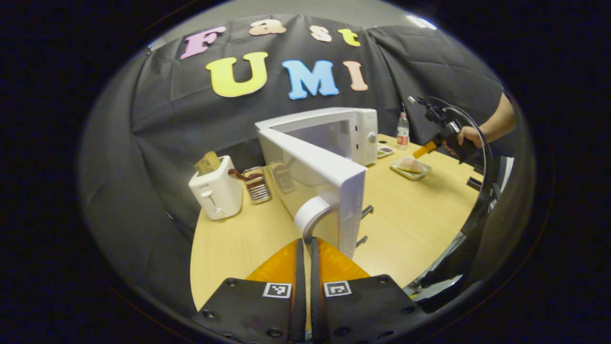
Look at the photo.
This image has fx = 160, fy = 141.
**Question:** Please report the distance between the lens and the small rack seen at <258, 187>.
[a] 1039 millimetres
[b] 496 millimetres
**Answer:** b

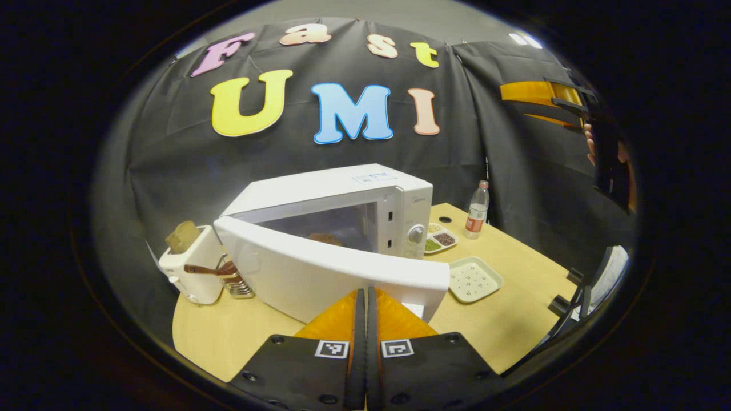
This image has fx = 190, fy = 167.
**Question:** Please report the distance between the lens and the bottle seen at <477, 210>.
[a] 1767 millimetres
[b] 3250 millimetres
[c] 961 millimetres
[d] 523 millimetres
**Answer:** d

